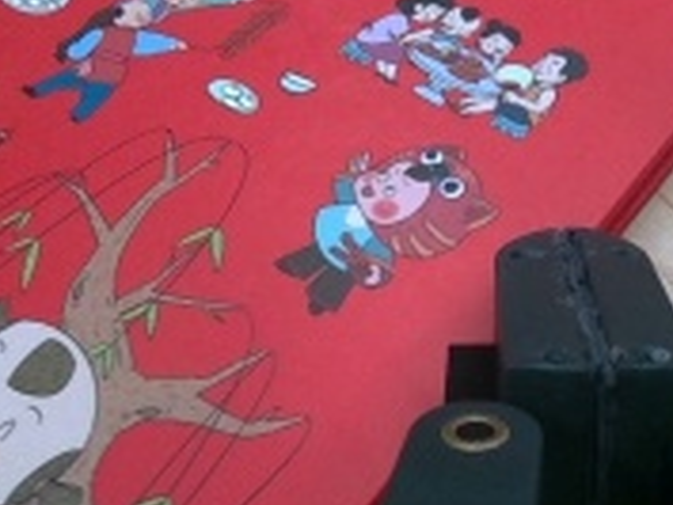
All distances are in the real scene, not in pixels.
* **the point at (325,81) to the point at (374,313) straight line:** 4.1 centimetres
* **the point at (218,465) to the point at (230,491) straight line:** 0.3 centimetres
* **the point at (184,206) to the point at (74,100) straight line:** 3.7 centimetres
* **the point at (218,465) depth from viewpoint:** 9.3 centimetres
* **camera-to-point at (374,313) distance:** 9.7 centimetres
